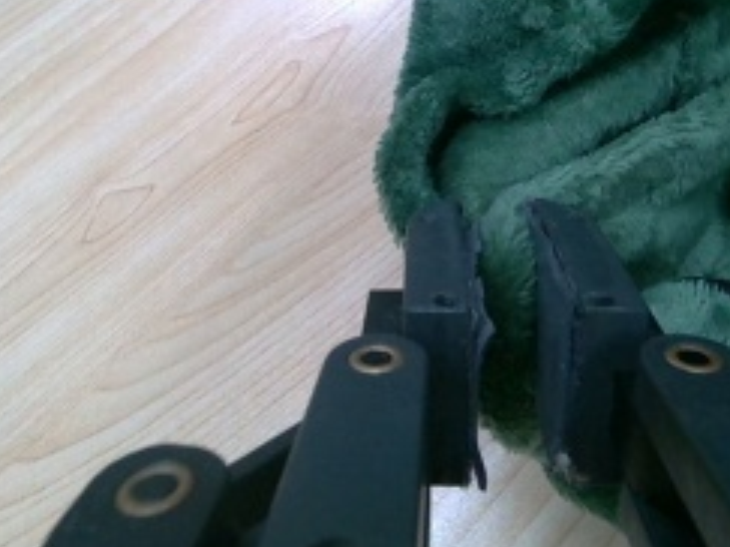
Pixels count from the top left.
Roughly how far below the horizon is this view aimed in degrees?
63

